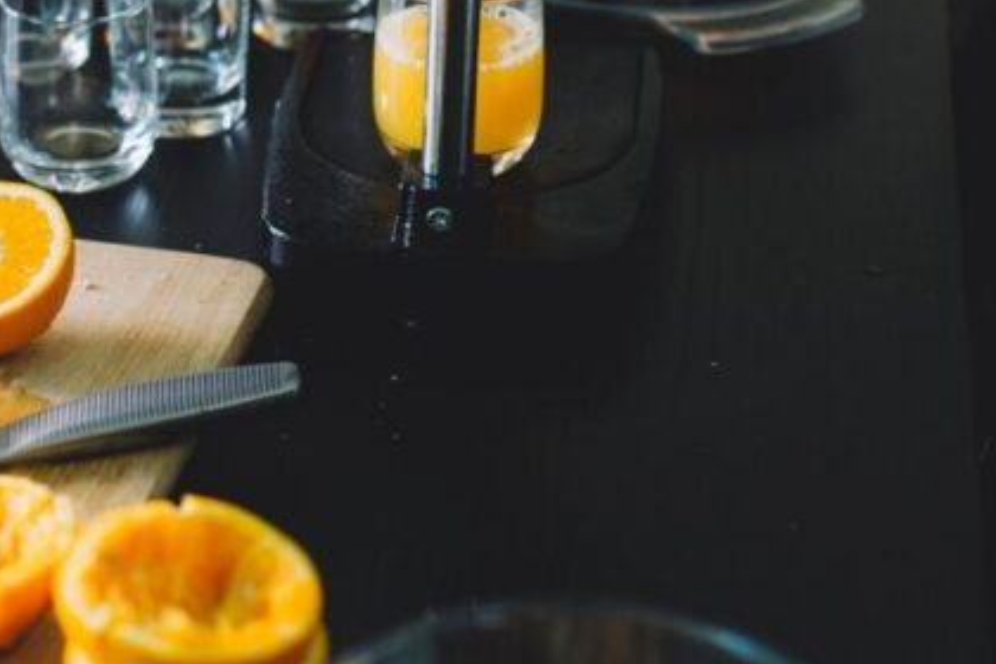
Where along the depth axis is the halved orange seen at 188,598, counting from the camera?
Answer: 1046 mm
